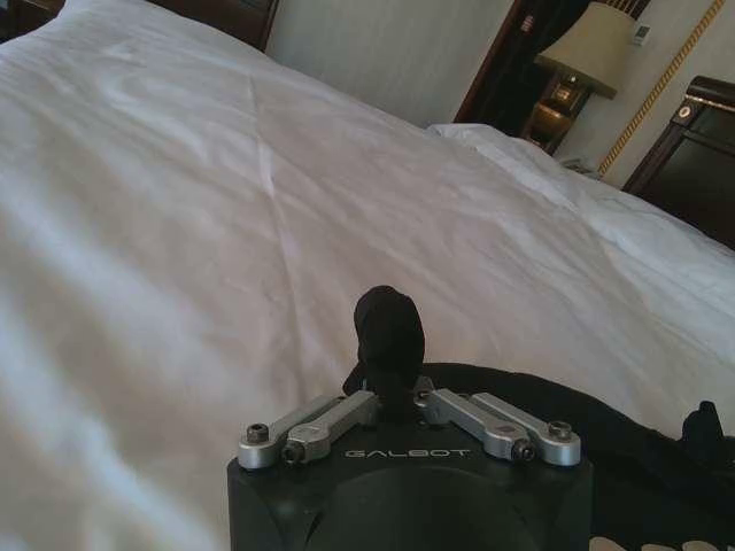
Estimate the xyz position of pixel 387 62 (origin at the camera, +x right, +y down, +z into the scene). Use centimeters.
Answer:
(12.4, -154.6, 318.2)

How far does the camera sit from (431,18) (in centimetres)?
310.3

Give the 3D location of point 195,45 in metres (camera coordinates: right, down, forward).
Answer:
(-0.344, -0.467, 0.887)

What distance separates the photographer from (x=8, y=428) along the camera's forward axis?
0.16 m

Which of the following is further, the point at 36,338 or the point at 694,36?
the point at 694,36

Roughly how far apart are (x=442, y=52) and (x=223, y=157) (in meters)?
3.24

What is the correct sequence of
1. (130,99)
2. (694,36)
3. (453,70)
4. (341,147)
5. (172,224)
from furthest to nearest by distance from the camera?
(453,70), (694,36), (341,147), (130,99), (172,224)

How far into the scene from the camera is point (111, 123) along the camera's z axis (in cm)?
44.6

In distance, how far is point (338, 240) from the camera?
405 millimetres

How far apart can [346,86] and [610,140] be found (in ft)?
5.83

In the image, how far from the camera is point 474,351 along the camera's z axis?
35.8 cm

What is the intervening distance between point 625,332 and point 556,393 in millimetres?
324

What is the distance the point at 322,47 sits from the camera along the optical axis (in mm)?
3010

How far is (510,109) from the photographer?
11.095ft

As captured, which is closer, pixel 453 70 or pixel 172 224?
pixel 172 224

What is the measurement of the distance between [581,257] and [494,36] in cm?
313.1

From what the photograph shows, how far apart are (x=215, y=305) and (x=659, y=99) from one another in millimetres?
2443

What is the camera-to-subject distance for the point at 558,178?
4.291ft

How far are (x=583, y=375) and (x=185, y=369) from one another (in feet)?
1.14

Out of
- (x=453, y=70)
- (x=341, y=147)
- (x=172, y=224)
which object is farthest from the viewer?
(x=453, y=70)

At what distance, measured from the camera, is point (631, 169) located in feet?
6.93

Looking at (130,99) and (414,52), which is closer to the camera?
(130,99)

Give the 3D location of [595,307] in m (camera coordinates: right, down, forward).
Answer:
(0.295, 0.033, 0.590)
